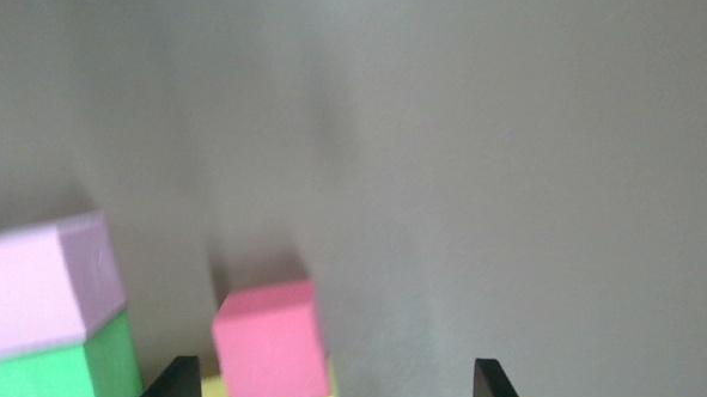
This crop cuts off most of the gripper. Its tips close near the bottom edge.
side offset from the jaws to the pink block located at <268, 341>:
left by 46 mm
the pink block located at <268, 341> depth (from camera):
267 mm
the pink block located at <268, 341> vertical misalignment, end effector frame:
down by 23 mm
